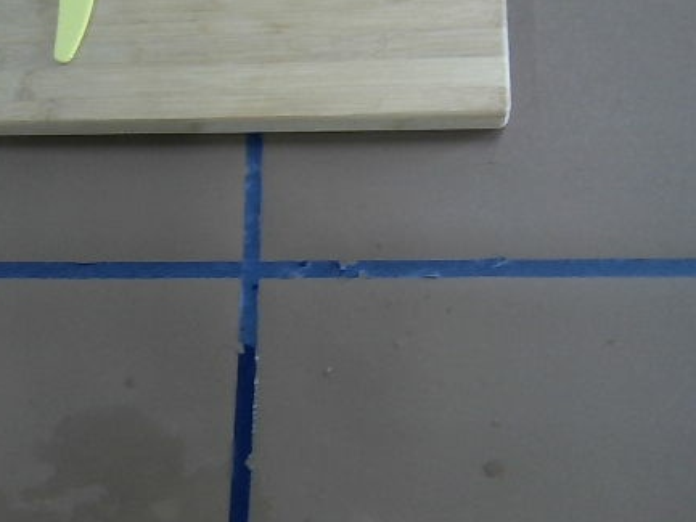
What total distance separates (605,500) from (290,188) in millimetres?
228

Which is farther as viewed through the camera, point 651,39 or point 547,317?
point 651,39

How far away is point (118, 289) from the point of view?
40.9 centimetres

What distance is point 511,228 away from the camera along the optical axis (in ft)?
1.340

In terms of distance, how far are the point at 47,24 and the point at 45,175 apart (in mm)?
94

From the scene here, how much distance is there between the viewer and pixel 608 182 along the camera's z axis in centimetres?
41.4

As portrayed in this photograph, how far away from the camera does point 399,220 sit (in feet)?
1.354

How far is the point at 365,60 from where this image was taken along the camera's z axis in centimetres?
42.6

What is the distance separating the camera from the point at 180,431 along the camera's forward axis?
0.383 metres

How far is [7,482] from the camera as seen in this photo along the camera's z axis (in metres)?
0.379

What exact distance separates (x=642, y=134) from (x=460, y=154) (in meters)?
0.098

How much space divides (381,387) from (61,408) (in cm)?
17.2

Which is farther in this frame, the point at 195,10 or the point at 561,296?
the point at 195,10

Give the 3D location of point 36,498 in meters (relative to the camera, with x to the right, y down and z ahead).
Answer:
(-0.163, 0.125, 0.376)

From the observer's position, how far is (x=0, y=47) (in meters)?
0.442

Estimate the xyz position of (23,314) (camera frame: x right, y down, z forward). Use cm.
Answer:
(-18.3, 3.0, 40.7)

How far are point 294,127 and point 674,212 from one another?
20.9 centimetres

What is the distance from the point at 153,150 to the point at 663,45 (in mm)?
298

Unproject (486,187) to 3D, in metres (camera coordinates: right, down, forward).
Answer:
(0.075, -0.041, 0.416)

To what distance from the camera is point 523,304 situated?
395 millimetres

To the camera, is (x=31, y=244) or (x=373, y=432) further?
(x=31, y=244)
